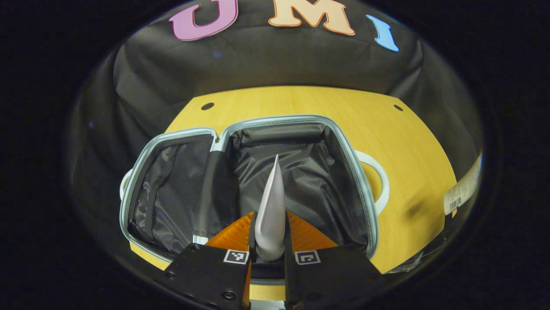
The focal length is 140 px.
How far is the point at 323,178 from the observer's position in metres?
0.246

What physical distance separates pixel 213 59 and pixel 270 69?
233mm

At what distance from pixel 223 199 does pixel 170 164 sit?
0.605 feet

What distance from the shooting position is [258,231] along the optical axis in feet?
0.287

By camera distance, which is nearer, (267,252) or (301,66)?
(267,252)

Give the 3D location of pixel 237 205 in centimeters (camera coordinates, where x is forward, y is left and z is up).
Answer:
(22.1, 6.4, -9.8)

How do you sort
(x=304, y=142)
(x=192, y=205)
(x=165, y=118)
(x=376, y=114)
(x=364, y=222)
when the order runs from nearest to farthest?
(x=364, y=222) → (x=192, y=205) → (x=304, y=142) → (x=376, y=114) → (x=165, y=118)

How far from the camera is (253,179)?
0.253m

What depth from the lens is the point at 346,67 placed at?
43.3 cm

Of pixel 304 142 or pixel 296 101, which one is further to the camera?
pixel 296 101

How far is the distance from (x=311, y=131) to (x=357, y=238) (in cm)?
24.1

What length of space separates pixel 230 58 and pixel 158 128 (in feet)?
1.917

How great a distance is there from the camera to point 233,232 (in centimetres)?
9.1

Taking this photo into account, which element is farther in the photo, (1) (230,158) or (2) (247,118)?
(2) (247,118)

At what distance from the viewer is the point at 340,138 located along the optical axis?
0.235m

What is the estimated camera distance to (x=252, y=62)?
0.423 m

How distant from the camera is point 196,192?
8.34 inches

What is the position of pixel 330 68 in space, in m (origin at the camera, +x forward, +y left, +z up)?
(0.449, -0.235, 0.412)

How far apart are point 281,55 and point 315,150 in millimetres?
434

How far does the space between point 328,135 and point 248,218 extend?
230 millimetres

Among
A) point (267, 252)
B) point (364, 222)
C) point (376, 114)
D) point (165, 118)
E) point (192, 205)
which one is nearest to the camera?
point (267, 252)

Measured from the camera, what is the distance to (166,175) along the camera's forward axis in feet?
0.789

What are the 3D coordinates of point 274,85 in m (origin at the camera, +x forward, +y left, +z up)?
(0.540, 0.000, 0.340)
